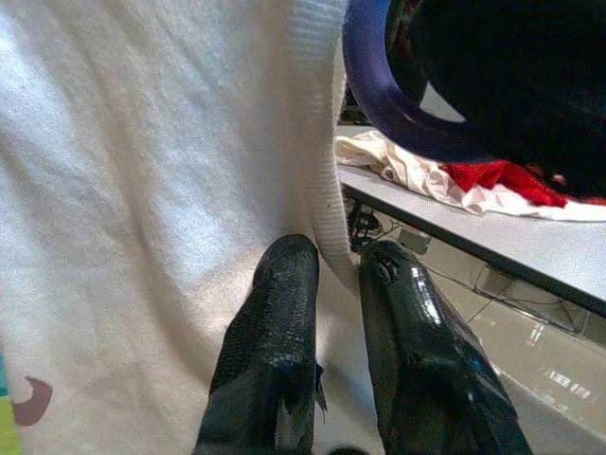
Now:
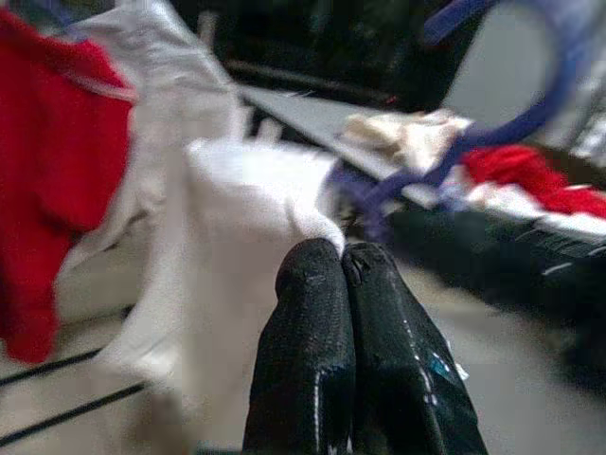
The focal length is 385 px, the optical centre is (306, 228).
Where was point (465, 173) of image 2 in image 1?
[452, 181]
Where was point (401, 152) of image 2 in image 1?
[391, 166]
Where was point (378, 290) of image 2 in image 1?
on the gripper
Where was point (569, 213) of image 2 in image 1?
[558, 205]
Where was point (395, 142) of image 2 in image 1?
[382, 158]
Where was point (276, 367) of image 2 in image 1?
on the gripper
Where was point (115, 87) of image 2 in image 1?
hidden
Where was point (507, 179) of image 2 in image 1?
[495, 181]
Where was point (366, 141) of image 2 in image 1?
[353, 161]
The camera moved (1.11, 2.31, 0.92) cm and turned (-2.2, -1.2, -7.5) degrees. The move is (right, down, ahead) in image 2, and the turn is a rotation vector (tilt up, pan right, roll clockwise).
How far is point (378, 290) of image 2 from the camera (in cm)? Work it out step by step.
Match in image 1: it moves with the camera, so can't triangulate
Estimated depth ≈ 7.2 cm
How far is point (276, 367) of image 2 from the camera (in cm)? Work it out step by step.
Match in image 1: it moves with the camera, so can't triangulate
Estimated depth ≈ 6.0 cm
